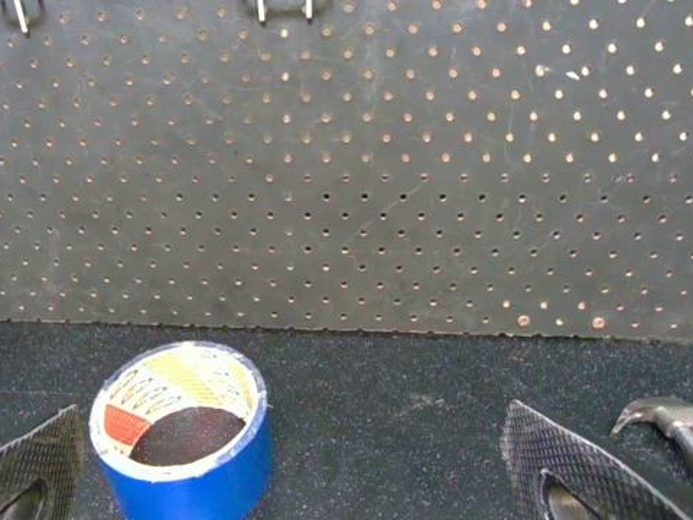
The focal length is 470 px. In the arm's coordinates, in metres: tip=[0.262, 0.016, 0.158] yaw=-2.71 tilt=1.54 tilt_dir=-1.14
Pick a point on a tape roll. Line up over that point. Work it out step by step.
Tape roll: at (184, 431)
Where the gripper would land: below the image
Error right in the image ≈ -0.073 m
Error up in the image ≈ 0.122 m
Image right, in the arm's axes = (cos(yaw), sin(yaw)) = (cos(-2.71), sin(-2.71)) = (-0.908, -0.418)
Image up, in the arm's axes = (-sin(yaw), cos(yaw)) = (0.418, -0.908)
Move = error right × image right + error up × image up = -0.073 × (-0.908, -0.418) + 0.122 × (0.418, -0.908) = (0.117, -0.080) m
New position = tip + move = (0.262, 0.016) + (0.117, -0.080) = (0.379, -0.064) m
Length of the move = √(0.117² + (-0.080)²) = 0.142 m
Already lined up (within 0.02 m)? 0.142 ≥ 0.02, so no
